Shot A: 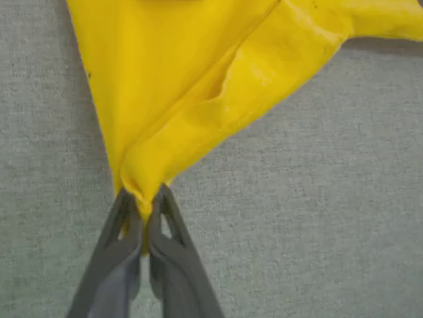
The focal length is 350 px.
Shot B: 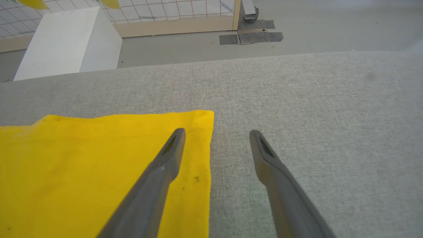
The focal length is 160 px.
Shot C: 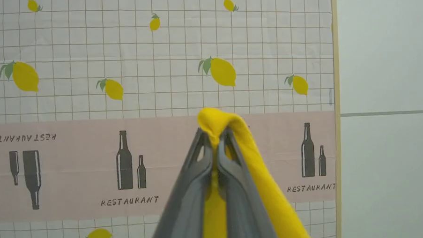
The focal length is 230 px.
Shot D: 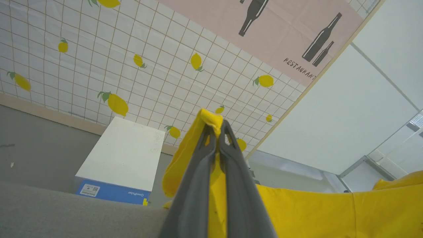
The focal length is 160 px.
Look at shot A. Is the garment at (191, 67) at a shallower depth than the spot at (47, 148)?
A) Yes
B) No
B
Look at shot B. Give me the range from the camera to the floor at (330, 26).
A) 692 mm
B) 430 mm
A
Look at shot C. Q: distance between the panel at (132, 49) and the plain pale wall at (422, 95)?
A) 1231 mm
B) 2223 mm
A
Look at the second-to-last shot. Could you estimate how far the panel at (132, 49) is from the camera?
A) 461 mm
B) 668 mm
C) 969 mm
B
